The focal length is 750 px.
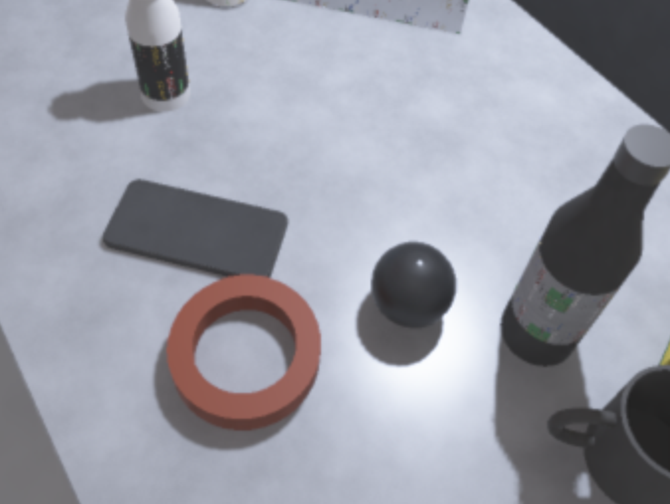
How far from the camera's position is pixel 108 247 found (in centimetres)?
61.7

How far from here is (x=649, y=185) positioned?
412mm

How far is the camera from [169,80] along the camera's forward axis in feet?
2.184

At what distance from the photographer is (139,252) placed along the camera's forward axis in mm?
612

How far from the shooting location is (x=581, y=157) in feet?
2.288

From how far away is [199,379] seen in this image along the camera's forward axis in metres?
0.541

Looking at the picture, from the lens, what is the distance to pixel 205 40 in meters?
0.751

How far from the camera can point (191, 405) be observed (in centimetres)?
54.3
